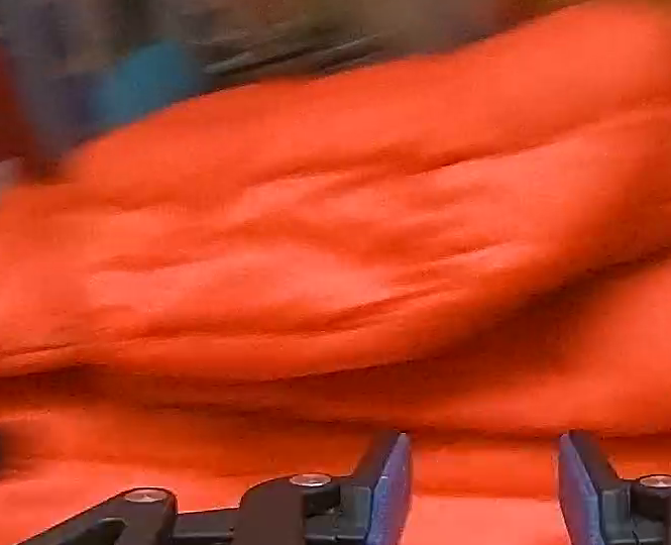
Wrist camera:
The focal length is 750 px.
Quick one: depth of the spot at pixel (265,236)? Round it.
Approx. 24 cm.
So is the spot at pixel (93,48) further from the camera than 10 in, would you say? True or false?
True.
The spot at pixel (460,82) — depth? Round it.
Approx. 26 cm.
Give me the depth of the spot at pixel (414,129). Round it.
Approx. 24 cm.
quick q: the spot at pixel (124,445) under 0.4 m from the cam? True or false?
True.
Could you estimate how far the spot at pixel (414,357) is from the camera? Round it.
Approx. 21 cm.
